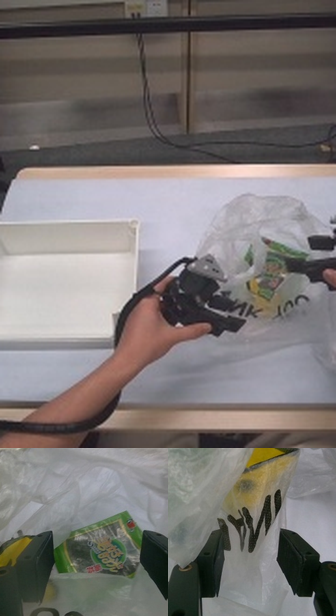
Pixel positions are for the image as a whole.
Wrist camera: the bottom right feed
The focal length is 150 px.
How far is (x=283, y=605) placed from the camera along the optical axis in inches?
6.13

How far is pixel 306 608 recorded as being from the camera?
16.1cm

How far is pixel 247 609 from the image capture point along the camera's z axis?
0.462ft

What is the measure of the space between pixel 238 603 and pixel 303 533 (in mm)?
122

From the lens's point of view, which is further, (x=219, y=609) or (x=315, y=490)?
(x=315, y=490)

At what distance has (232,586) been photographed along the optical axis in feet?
0.507

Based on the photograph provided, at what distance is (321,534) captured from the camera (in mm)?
217

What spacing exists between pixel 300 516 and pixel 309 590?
0.158 meters

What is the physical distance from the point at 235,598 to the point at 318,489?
0.211 meters

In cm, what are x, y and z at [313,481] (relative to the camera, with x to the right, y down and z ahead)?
(9.9, -8.2, 25.6)

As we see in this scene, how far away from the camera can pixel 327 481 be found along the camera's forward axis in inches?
10.19

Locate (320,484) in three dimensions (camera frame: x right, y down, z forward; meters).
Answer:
(0.110, -0.077, 0.258)

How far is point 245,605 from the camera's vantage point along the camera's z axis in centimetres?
14.5

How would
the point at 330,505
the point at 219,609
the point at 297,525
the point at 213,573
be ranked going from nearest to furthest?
the point at 213,573 < the point at 219,609 < the point at 297,525 < the point at 330,505

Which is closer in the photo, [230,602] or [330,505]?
[230,602]

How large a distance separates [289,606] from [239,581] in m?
0.055

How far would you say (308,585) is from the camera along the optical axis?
0.248ft
